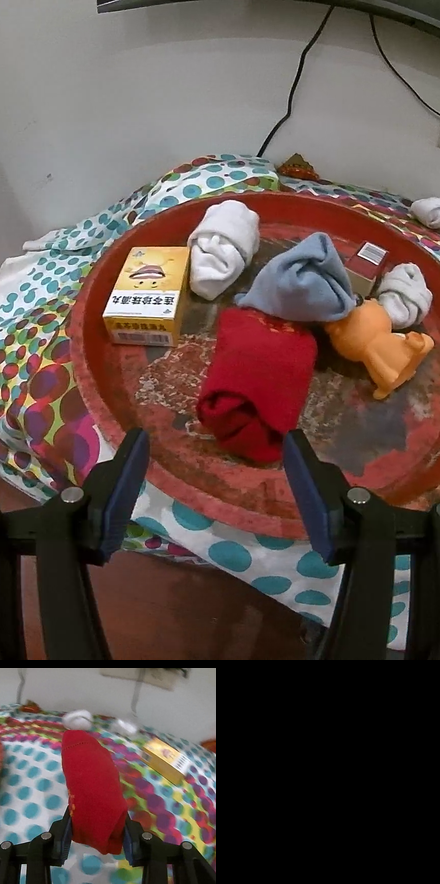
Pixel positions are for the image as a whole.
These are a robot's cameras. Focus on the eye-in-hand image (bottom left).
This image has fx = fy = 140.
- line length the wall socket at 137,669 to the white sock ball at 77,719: 7 inches
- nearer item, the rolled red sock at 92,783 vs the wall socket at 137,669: the rolled red sock
